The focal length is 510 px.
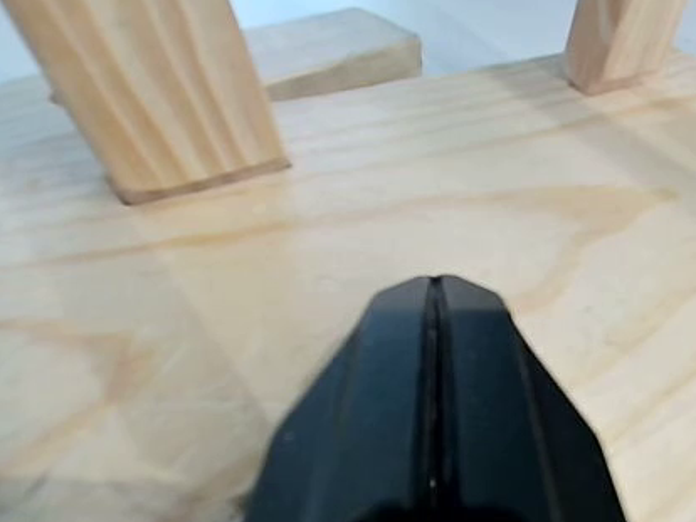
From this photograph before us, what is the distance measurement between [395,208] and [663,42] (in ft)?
0.41

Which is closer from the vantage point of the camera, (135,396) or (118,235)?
(135,396)

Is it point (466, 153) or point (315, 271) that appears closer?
point (315, 271)

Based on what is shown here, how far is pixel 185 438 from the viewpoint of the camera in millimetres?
88

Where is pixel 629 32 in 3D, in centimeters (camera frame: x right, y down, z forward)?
(9.2, -7.5, 15.9)

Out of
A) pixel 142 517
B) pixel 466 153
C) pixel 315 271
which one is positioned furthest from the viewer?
pixel 466 153

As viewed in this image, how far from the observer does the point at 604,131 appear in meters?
0.15

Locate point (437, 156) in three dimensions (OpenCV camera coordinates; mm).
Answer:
(26, -30, 143)

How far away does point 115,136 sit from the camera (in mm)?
124

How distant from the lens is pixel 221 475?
3.31 inches

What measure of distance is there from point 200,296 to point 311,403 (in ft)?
0.15

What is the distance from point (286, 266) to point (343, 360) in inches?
1.57

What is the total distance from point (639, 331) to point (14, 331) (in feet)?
0.40

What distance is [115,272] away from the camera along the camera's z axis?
0.372 feet

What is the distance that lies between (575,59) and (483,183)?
0.08 meters

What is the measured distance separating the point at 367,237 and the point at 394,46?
11.7 cm

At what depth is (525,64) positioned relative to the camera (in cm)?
19.1

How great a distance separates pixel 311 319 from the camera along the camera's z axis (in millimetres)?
103

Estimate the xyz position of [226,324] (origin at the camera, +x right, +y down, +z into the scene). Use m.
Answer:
(-0.023, 0.012, 0.103)

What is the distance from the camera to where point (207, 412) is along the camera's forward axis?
9.1 centimetres

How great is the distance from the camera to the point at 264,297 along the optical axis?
0.11m

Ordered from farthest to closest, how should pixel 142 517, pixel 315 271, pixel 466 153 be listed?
pixel 466 153 > pixel 315 271 > pixel 142 517

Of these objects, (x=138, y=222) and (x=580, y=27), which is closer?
(x=138, y=222)
